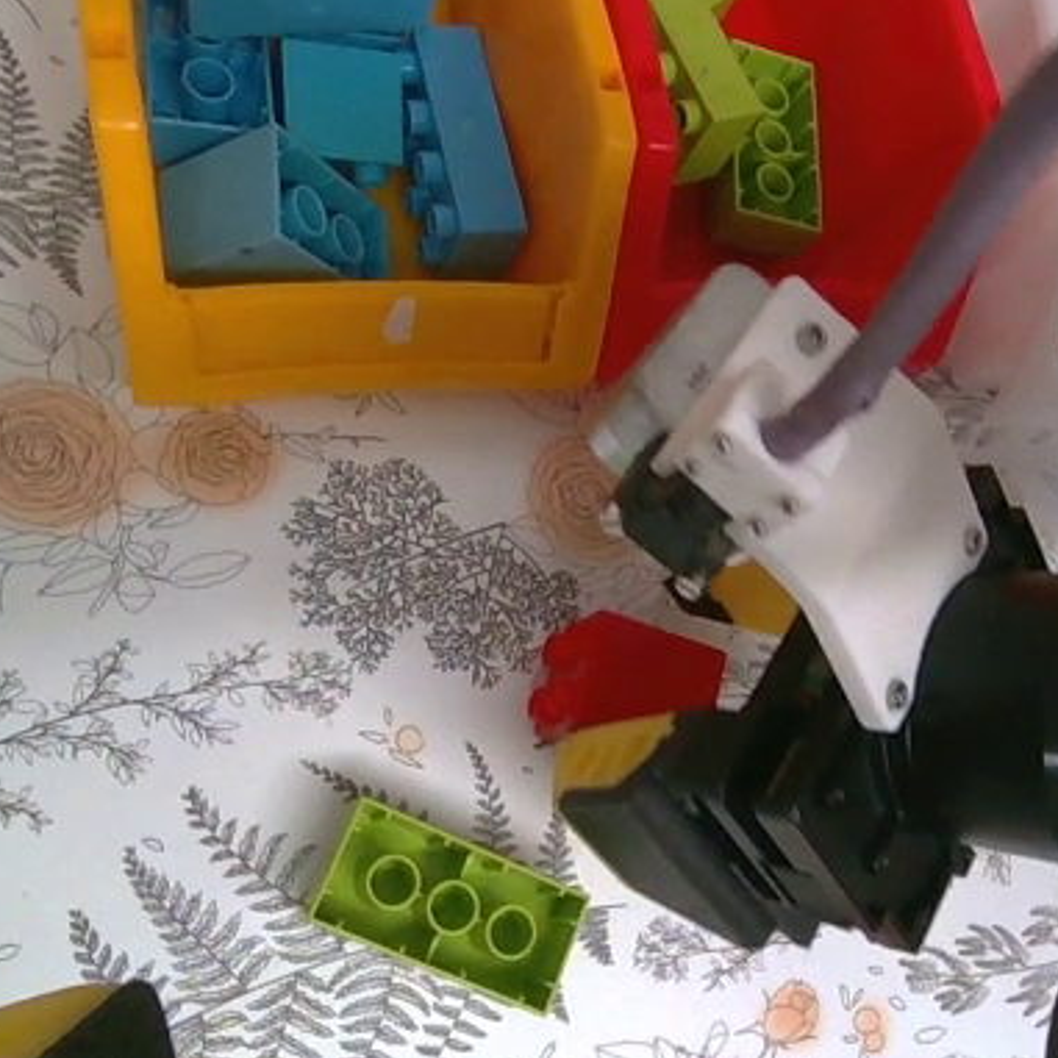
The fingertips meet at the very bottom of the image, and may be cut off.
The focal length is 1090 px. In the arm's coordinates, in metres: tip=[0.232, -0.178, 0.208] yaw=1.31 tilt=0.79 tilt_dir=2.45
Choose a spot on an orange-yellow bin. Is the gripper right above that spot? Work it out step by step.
Orange-yellow bin: pixel (204, 342)
Where the gripper would land: (300, 956)
Gap right in the image: about -0.035 m
Gap up in the image: about 0.140 m
Image right, in the arm's axes = (cos(yaw), sin(yaw)) = (cos(1.31), sin(1.31)) = (0.258, 0.966)
Image up, in the arm's axes = (-sin(yaw), cos(yaw)) = (-0.966, 0.258)
Move = gap right * image right + gap up * image up = -0.035 * (0.258, 0.966) + 0.140 * (-0.966, 0.258) = (-0.144, 0.002) m
New position = tip + move = (0.232, -0.178) + (-0.144, 0.002) = (0.088, -0.176) m
Length of the move = sqrt((-0.144)^2 + 0.002^2) = 0.144 m
Lined up (within 0.02 m)? 0.144 >= 0.02, so no
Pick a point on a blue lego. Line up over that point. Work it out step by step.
Blue lego: pixel (462, 195)
Where the gripper would land: (300, 956)
Gap right in the image: about 0.027 m
Gap up in the image: about 0.195 m
Image right, in the arm's axes = (cos(yaw), sin(yaw)) = (cos(1.31), sin(1.31)) = (0.258, 0.966)
Image up, in the arm's axes = (-sin(yaw), cos(yaw)) = (-0.966, 0.258)
Move = gap right * image right + gap up * image up = 0.027 * (0.258, 0.966) + 0.195 * (-0.966, 0.258) = (-0.181, 0.076) m
New position = tip + move = (0.232, -0.178) + (-0.181, 0.076) = (0.051, -0.102) m
Length of the move = sqrt((-0.181)^2 + 0.076^2) = 0.196 m
Lined up before the move (within 0.02 m)? 0.196 >= 0.02, so no
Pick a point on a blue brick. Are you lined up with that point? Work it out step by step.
Blue brick: pixel (254, 209)
Where the gripper would land: (300, 956)
Gap right in the image: about -0.026 m
Gap up in the image: about 0.178 m
Image right, in the arm's axes = (cos(yaw), sin(yaw)) = (cos(1.31), sin(1.31)) = (0.258, 0.966)
Image up, in the arm's axes = (-sin(yaw), cos(yaw)) = (-0.966, 0.258)
Move = gap right * image right + gap up * image up = -0.026 * (0.258, 0.966) + 0.178 * (-0.966, 0.258) = (-0.179, 0.021) m
New position = tip + move = (0.232, -0.178) + (-0.179, 0.021) = (0.053, -0.157) m
Length of the move = sqrt((-0.179)^2 + 0.021^2) = 0.180 m
Lined up (within 0.02 m)? 0.180 >= 0.02, so no
